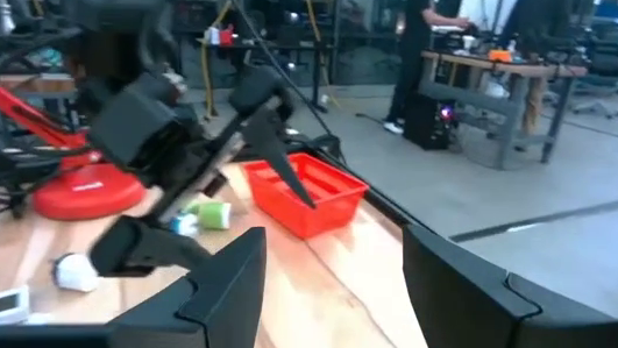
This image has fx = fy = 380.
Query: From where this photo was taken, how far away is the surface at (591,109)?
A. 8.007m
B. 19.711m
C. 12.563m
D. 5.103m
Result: D
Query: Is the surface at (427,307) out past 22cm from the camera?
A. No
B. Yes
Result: A
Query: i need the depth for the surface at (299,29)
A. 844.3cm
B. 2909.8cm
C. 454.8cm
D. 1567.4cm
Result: C
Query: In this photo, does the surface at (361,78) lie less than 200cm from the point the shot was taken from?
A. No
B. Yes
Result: A
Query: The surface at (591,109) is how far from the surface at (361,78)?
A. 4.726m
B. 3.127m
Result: B
